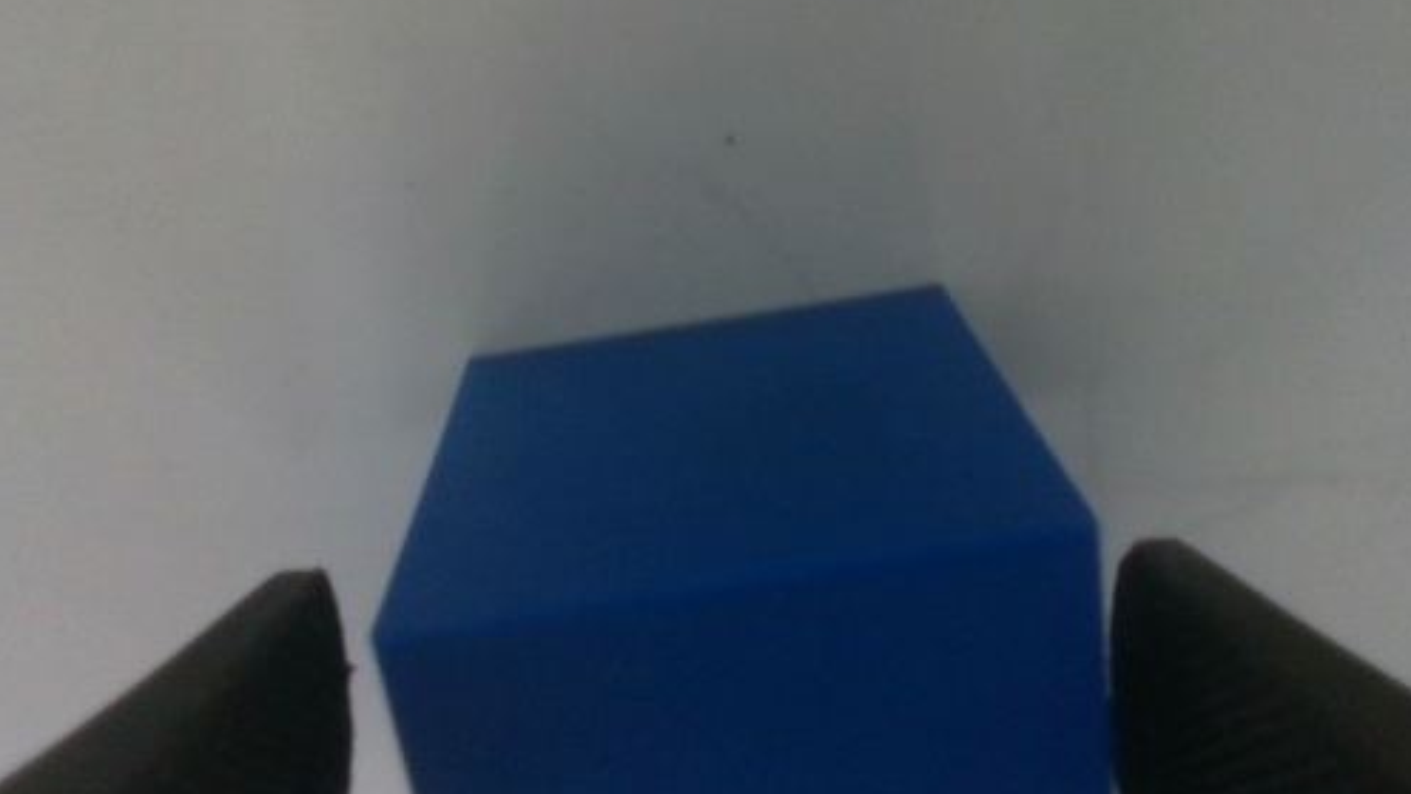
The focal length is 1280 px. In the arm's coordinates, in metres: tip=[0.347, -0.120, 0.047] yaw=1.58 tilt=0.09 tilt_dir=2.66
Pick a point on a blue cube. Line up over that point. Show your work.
Blue cube: pixel (743, 562)
Going straight down, the gripper lands at: (754, 646)
Offset right in the picture ≈ -0.002 m
Offset up in the picture ≈ 0.020 m
Picture right, in the arm's axes = (cos(yaw), sin(yaw)) = (cos(1.58), sin(1.58)) = (-0.009, 1.000)
Picture up, in the arm's axes = (-sin(yaw), cos(yaw)) = (-1.000, -0.009)
Move = offset right × picture right + offset up × picture up = -0.002 × (-0.009, 1.000) + 0.020 × (-1.000, -0.009) = (-0.020, -0.002) m
Target = tip + move = (0.347, -0.120) + (-0.020, -0.002) = (0.327, -0.122) m
Length of the move = √((-0.020)² + (-0.002)²) = 0.02010 m
Already lined up (within 0.02 m)? 0.02010 ≥ 0.02, so no
